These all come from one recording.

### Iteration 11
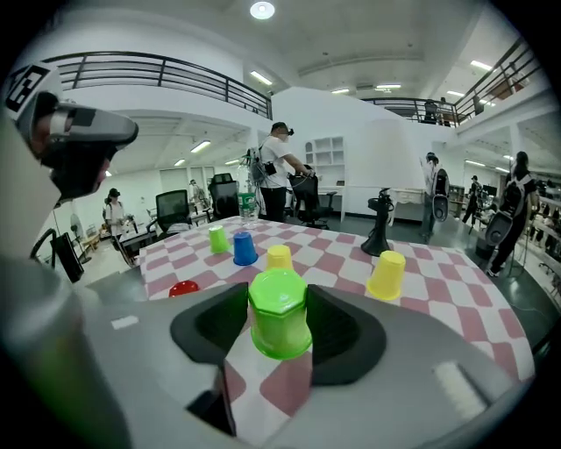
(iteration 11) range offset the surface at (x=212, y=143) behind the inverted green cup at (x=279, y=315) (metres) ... 3.66
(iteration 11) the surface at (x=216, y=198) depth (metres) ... 1.97

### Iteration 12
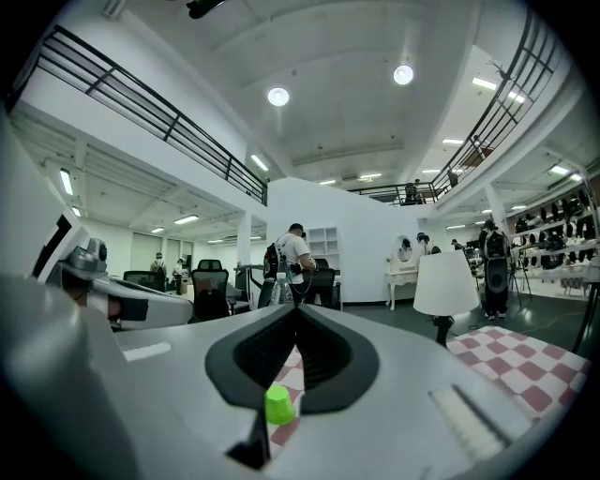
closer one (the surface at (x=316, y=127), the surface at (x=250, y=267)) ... surface at (x=250, y=267)
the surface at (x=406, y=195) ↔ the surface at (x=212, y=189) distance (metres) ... 5.49

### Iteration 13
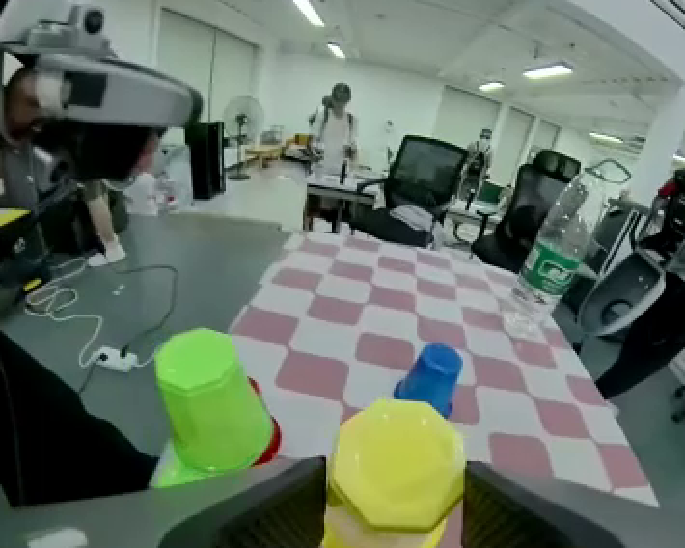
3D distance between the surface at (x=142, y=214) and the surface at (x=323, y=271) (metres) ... 3.13
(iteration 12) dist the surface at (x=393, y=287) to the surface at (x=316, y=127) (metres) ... 5.23

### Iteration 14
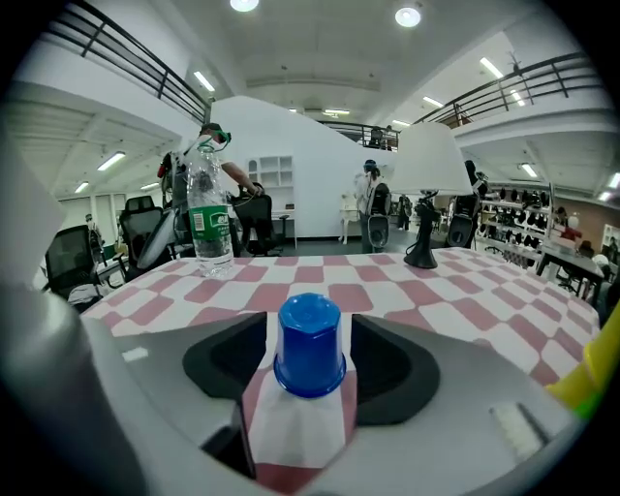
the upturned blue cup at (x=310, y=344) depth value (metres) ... 0.09
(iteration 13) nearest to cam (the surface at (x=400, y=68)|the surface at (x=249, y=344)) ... surface at (x=249, y=344)
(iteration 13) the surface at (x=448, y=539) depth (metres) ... 0.17
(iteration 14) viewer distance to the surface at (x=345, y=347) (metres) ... 0.14
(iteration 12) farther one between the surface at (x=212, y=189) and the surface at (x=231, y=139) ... surface at (x=231, y=139)
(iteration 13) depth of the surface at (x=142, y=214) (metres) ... 2.85
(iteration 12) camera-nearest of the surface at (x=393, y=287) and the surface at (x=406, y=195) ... surface at (x=393, y=287)
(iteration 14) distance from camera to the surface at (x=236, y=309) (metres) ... 0.20
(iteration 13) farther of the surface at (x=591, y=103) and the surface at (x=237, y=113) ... surface at (x=237, y=113)
